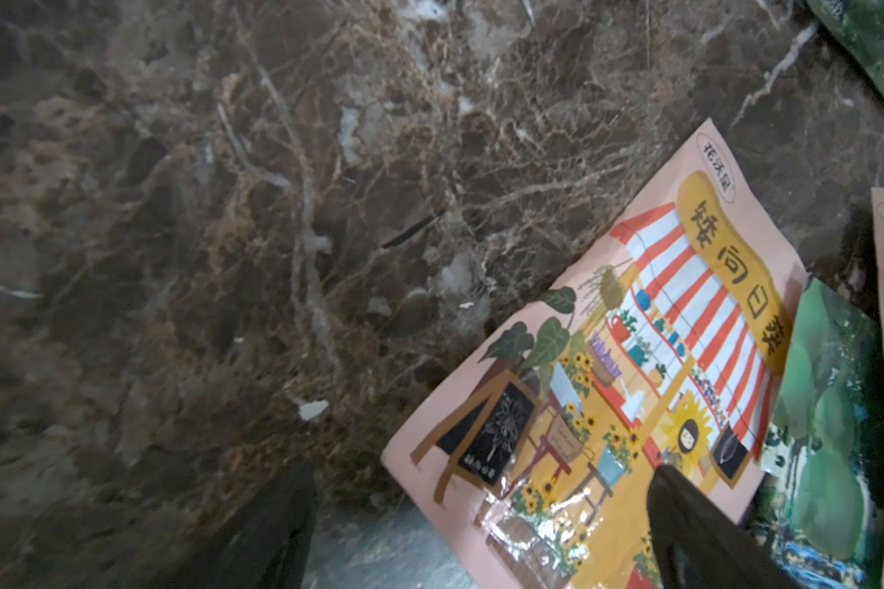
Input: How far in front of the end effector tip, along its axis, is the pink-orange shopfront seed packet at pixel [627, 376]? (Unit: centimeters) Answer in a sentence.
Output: The approach depth from the fingertips to the pink-orange shopfront seed packet at pixel [627, 376] is about 4.1 cm.
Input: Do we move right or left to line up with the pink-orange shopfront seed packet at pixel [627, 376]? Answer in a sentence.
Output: The pink-orange shopfront seed packet at pixel [627, 376] lies to the gripper's right.
